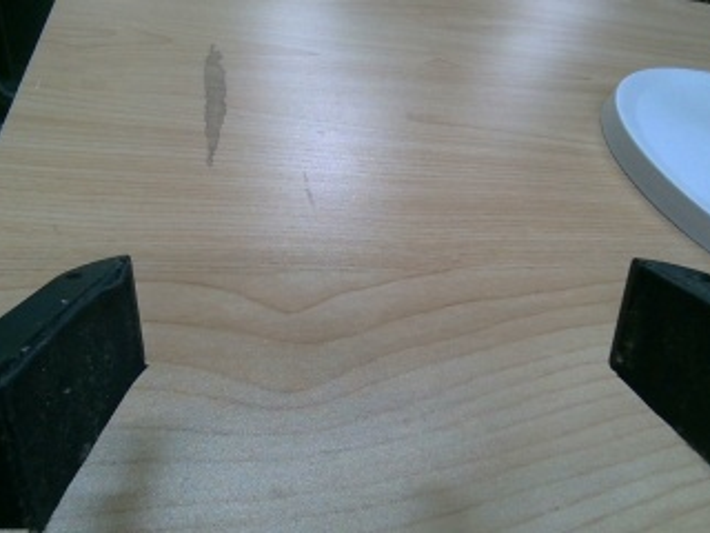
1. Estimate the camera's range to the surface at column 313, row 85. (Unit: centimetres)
roughly 22.7 cm
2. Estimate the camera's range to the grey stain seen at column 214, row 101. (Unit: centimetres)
roughly 20.2 cm
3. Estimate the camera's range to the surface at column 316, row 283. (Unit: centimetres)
roughly 15.0 cm
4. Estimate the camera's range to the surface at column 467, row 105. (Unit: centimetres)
roughly 24.6 cm
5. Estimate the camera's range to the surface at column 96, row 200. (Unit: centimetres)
roughly 15.2 cm
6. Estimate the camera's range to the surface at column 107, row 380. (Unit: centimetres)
roughly 7.8 cm
